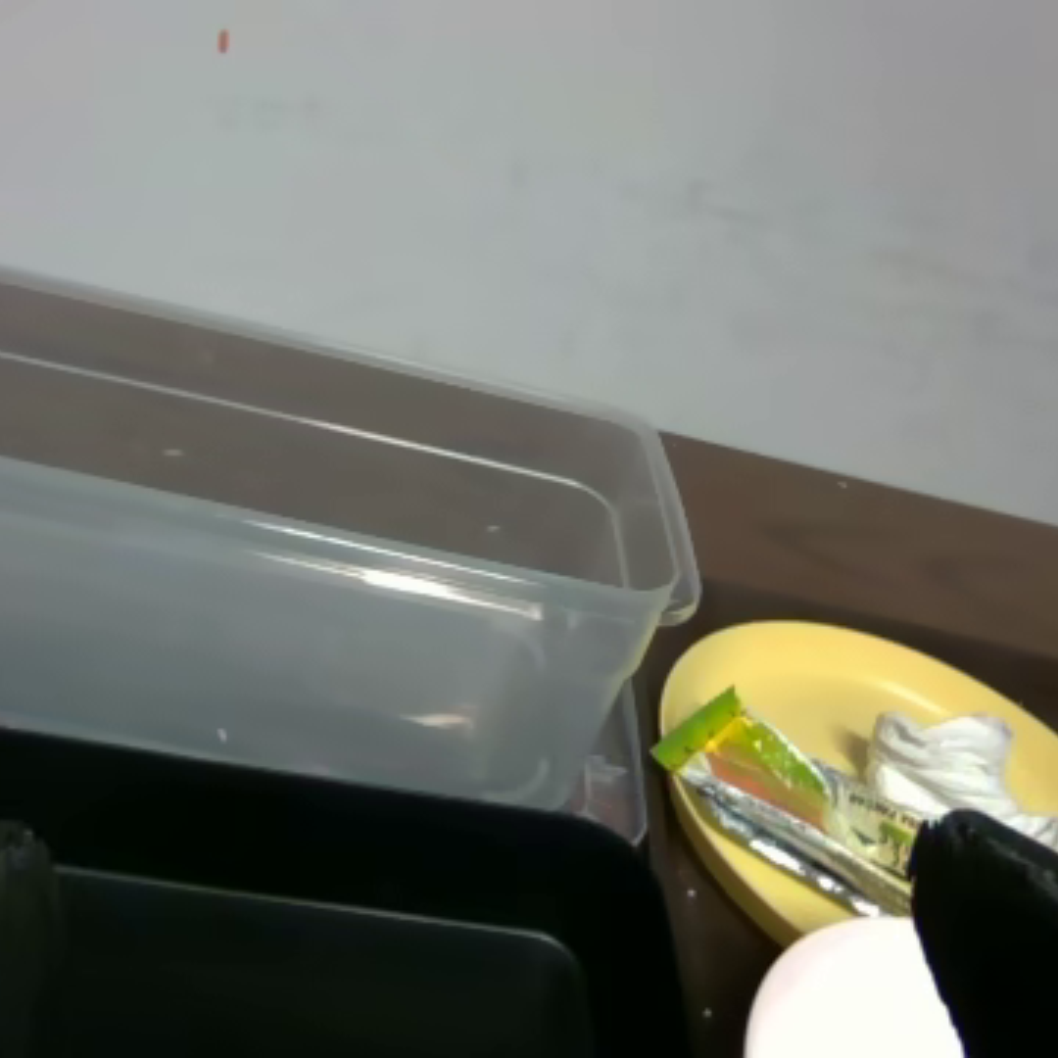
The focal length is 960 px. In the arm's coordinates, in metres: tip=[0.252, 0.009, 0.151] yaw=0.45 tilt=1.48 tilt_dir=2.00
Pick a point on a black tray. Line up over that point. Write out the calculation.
Black tray: at (265, 883)
Going straight down, the gripper lands: below the picture
Error right in the picture ~ -0.023 m
Error up in the picture ~ 0.115 m
Picture right, in the arm's axes = (cos(yaw), sin(yaw)) = (cos(0.45), sin(0.45)) = (0.900, 0.435)
Picture up, in the arm's axes = (-sin(yaw), cos(yaw)) = (-0.435, 0.900)
Move = error right * picture right + error up * picture up = -0.023 * (0.900, 0.435) + 0.115 * (-0.435, 0.900) = (-0.071, 0.093) m
Goal = tip + move = (0.252, 0.009) + (-0.071, 0.093) = (0.181, 0.102) m
Length of the move = sqrt((-0.071)**2 + 0.093**2) = 0.117 m
Lined up to begin with (within 0.02 m)? 0.117 >= 0.02, so no
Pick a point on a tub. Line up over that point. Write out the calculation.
Tub: at (119, 501)
Going straight down, the gripper lands: below the picture
Error right in the picture ~ -0.081 m
Error up in the picture ~ 0.154 m
Picture right, in the arm's axes = (cos(yaw), sin(yaw)) = (cos(0.45), sin(0.45)) = (0.900, 0.435)
Picture up, in the arm's axes = (-sin(yaw), cos(yaw)) = (-0.435, 0.900)
Move = error right * picture right + error up * picture up = -0.081 * (0.900, 0.435) + 0.154 * (-0.435, 0.900) = (-0.140, 0.103) m
Goal = tip + move = (0.252, 0.009) + (-0.140, 0.103) = (0.112, 0.112) m
Length of the move = sqrt((-0.140)**2 + 0.103**2) = 0.174 m
Lined up to begin with (within 0.02 m)? 0.174 >= 0.02, so no
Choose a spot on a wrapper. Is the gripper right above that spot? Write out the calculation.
Wrapper: at (780, 789)
Going straight down, the gripper lands: below the picture
Error right in the picture ~ 0.143 m
Error up in the picture ~ 0.174 m
Picture right, in the arm's axes = (cos(yaw), sin(yaw)) = (cos(0.45), sin(0.45)) = (0.900, 0.435)
Picture up, in the arm's axes = (-sin(yaw), cos(yaw)) = (-0.435, 0.900)
Move = error right * picture right + error up * picture up = 0.143 * (0.900, 0.435) + 0.174 * (-0.435, 0.900) = (0.053, 0.219) m
Goal = tip + move = (0.252, 0.009) + (0.053, 0.219) = (0.305, 0.228) m
Length of the move = sqrt(0.053**2 + 0.219**2) = 0.225 m
Lined up (within 0.02 m)? 0.225 >= 0.02, so no
